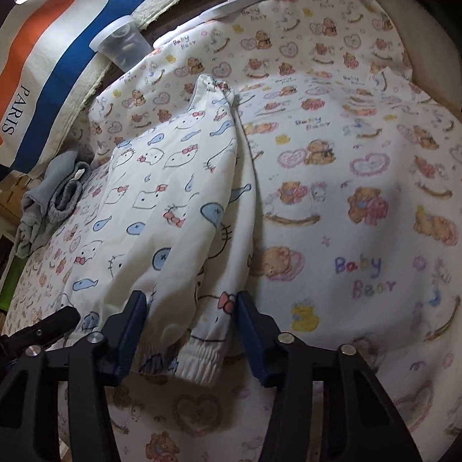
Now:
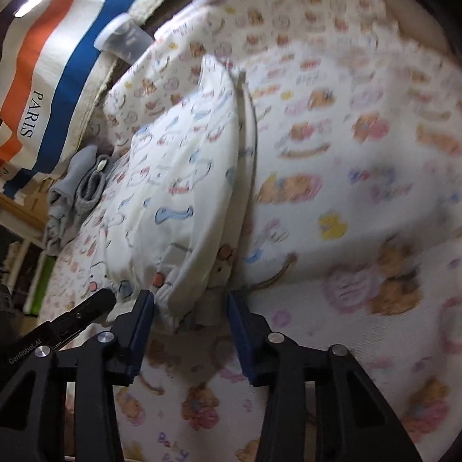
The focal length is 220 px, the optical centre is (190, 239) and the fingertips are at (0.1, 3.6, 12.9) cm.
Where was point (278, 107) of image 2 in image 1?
[271, 153]
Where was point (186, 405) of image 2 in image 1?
[149, 447]
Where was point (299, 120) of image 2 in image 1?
[292, 176]
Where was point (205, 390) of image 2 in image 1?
[167, 439]
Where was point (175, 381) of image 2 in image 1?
[139, 425]
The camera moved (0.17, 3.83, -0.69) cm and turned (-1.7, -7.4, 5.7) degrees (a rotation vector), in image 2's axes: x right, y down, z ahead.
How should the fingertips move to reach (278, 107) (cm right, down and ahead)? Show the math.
Same point in image 1: (271, 153)
Lens distortion: too large to triangulate
Estimated depth: about 18.0 cm
Right of the camera: about 8.9 cm
Down from the camera: about -13.3 cm
From the fingertips = (right, down, depth) - fingertips = (8.9, -13.3, 18.0) - (0.1, 3.6, 12.9) = (8.8, -16.9, 5.1) cm
Between the fingers? no
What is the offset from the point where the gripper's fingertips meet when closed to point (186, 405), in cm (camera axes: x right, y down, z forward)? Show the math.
Same point in image 1: (149, 447)
Lens distortion: too large to triangulate
Estimated depth: about 11.6 cm
Right of the camera: about -0.3 cm
Down from the camera: about 11.0 cm
From the fingertips = (right, down, depth) - fingertips = (-0.3, 11.0, 11.6) - (0.1, 3.6, 12.9) = (-0.4, 7.4, -1.3) cm
Between the fingers? no
